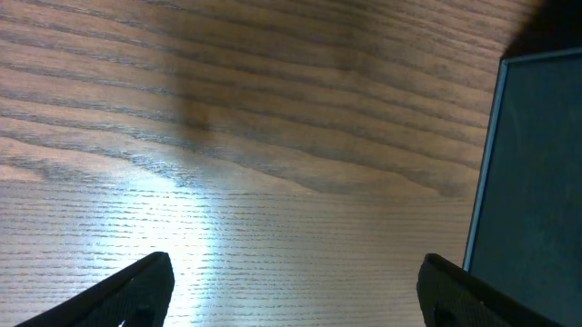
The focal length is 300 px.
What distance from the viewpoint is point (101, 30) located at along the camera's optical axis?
0.132 metres

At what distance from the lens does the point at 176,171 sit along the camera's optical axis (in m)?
0.153

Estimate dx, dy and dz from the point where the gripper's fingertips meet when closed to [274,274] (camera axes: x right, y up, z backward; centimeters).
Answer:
(-1.1, -3.3, -8.3)

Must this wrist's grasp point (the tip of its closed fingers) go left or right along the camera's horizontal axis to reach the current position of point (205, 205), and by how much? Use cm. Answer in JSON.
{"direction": "left", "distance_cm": 4.7}

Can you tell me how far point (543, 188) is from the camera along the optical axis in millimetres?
153

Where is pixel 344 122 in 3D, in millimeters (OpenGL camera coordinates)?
(28, 24, -166)

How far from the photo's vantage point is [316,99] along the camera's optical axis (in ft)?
0.526

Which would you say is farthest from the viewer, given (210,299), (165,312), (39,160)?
(210,299)

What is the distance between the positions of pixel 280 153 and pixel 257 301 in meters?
0.093

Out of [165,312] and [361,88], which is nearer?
[165,312]

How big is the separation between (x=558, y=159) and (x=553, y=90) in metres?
0.036

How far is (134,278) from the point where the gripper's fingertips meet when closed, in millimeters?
45

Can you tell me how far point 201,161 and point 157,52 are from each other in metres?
0.056

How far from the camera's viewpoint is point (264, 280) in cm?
17.8

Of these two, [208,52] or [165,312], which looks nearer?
[165,312]

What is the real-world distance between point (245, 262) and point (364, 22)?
0.149m

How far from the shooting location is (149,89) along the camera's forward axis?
0.142 meters

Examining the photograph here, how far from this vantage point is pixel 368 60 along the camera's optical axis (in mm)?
162

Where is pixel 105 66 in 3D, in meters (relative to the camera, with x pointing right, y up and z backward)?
(-0.087, 0.045, -0.136)

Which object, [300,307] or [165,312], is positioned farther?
[300,307]

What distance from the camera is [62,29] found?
0.423ft

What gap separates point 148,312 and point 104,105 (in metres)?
0.102

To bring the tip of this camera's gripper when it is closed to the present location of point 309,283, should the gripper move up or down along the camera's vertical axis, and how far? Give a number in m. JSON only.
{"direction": "down", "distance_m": 0.042}

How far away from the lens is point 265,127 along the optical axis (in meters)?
0.158

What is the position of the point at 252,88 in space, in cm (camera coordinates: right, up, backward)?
(-2.1, 3.9, -15.2)

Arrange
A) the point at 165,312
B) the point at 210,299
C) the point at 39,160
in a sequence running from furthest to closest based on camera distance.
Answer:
the point at 210,299
the point at 39,160
the point at 165,312

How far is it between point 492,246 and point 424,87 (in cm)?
10.8
